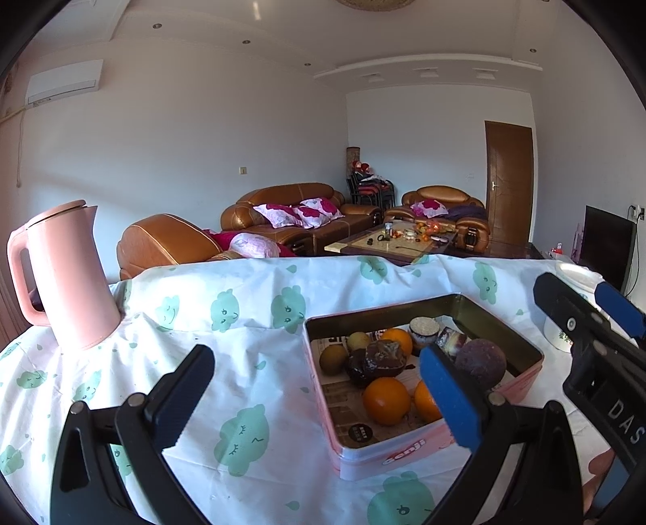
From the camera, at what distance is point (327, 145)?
3.797 meters

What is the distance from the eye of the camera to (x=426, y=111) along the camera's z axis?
128.77 inches

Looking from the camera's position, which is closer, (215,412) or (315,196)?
(215,412)

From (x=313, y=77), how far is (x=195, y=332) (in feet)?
14.586

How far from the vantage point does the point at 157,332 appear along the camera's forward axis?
0.279 meters

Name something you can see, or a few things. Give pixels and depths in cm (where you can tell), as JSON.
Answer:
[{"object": "pink kettle", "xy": [61, 275]}, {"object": "small jar", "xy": [424, 329], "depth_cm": 23.3}, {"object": "pink tin box", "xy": [408, 452], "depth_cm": 12.0}, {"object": "brown kiwi", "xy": [333, 360], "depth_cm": 22.1}, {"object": "white cloth", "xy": [242, 323], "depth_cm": 29.6}, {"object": "dark purple round fruit", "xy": [481, 362], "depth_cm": 16.1}]

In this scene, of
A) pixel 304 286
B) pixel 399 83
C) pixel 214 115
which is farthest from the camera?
pixel 399 83

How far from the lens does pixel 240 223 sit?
2.383 metres

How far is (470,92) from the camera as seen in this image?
8.751ft

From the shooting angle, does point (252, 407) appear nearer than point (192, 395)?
No

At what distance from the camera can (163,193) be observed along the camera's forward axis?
195.9cm

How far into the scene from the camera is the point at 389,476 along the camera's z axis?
0.400 feet

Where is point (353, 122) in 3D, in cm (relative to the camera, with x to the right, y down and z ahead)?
(74.0, -297.8, 407.4)

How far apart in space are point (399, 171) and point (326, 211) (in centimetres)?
196.1

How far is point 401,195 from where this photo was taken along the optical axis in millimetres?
4083

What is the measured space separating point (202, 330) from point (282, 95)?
365.3 centimetres

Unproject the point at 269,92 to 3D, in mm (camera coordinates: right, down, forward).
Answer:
(-625, -2484, 2629)

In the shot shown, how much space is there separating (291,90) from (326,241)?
2493 millimetres
